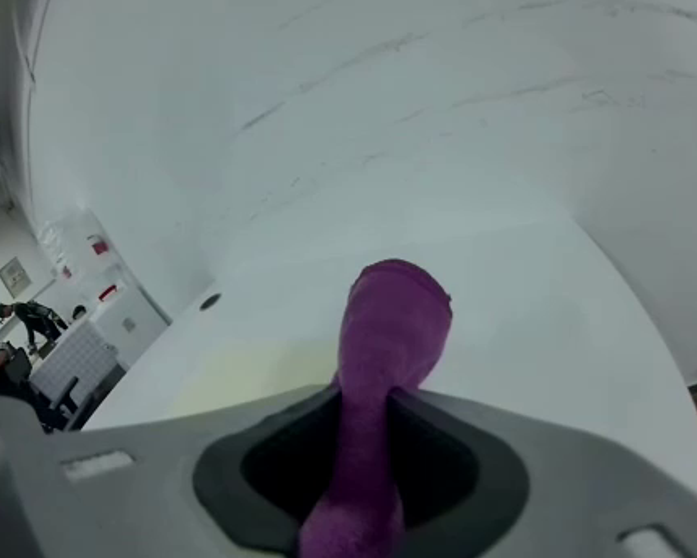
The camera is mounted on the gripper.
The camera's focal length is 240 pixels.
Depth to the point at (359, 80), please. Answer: 29.9cm
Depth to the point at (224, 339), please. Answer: 43.4cm
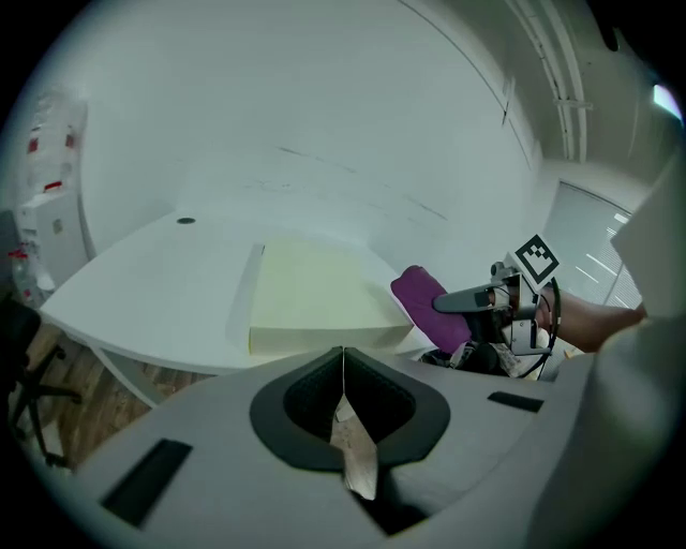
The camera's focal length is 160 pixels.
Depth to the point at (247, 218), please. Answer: 59.9cm
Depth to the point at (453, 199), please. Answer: 88.1cm
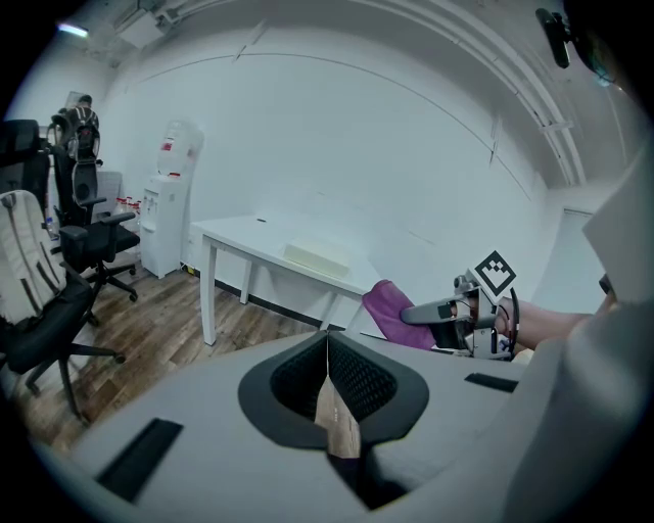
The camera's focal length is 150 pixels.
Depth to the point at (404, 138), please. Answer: 91.6cm
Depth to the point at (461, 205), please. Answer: 104.1cm
